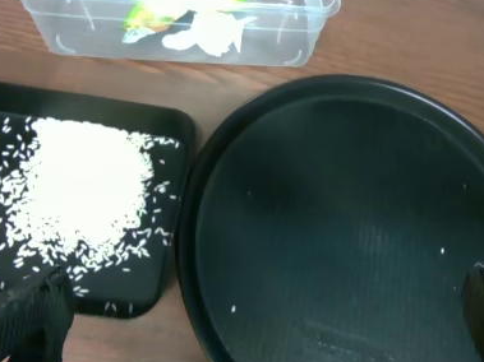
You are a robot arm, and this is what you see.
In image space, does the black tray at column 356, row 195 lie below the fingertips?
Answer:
No.
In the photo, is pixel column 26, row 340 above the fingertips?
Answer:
No.
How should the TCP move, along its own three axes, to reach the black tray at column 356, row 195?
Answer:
87 millimeters to the right / 163 millimeters down / 281 millimeters forward.
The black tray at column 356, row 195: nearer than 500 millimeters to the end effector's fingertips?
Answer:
Yes.
